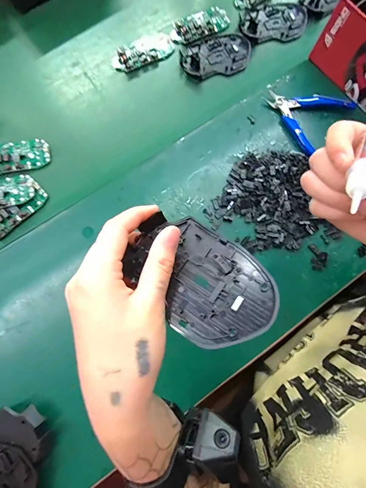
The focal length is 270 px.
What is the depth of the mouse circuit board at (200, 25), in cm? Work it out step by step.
Edges: (170, 37), (227, 15)
True size ≈ 9.9 cm
Apparent size = √((227 - 170)² + (37 - 15)²) = 61 px
Depth = focal length · true size / apparent size = 270 · 9.9 / 61 = 43.8 cm
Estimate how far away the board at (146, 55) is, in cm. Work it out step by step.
Edges: (111, 65), (172, 42)
True size ≈ 10.1 cm
Apparent size = √((172 - 111)² + (65 - 42)²) = 65 px
Depth = focal length · true size / apparent size = 270 · 10.1 / 65 = 42.0 cm
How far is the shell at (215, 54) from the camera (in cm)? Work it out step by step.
Edges: (179, 62), (251, 50)
True size ≈ 11.6 cm
Apparent size = √((251 - 179)² + (62 - 50)²) = 73 px
Depth = focal length · true size / apparent size = 270 · 11.6 / 73 = 42.9 cm
